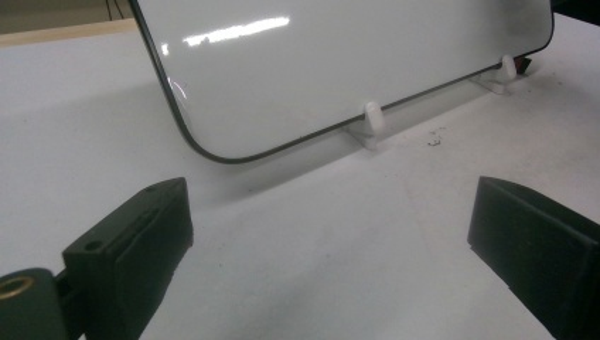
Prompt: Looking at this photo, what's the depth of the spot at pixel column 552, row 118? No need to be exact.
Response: 28 centimetres.

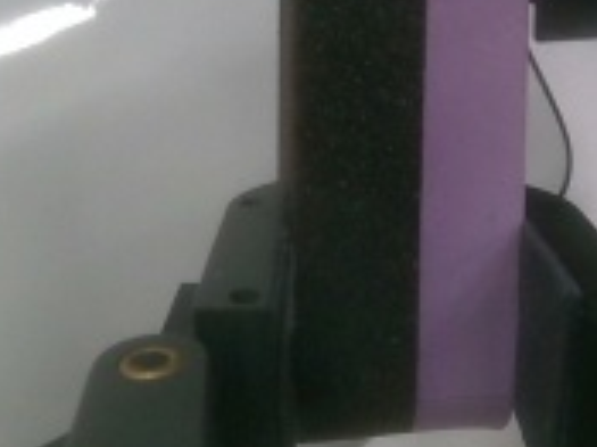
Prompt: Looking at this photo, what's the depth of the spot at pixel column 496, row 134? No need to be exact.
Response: 8 centimetres.

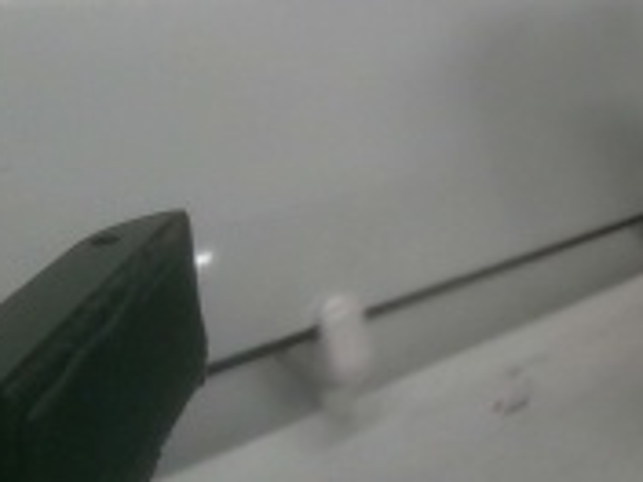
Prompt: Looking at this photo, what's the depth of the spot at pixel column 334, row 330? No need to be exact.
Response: 21 centimetres.

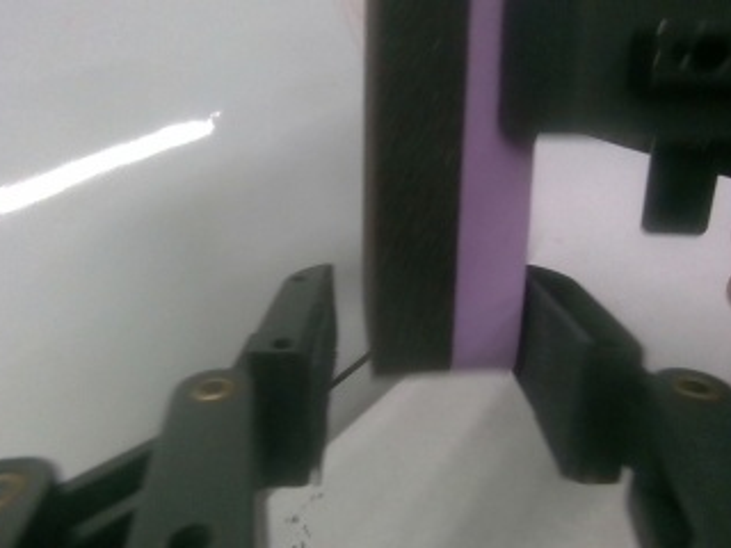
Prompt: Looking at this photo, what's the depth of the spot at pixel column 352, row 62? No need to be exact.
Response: 24 centimetres.

